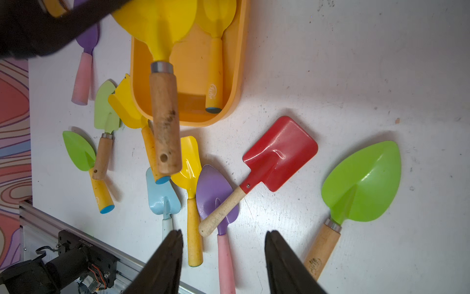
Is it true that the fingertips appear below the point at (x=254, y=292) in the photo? no
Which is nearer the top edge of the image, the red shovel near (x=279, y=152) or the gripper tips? the red shovel near (x=279, y=152)
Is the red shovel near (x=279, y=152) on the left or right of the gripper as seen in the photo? right
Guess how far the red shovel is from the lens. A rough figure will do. 0.24 meters
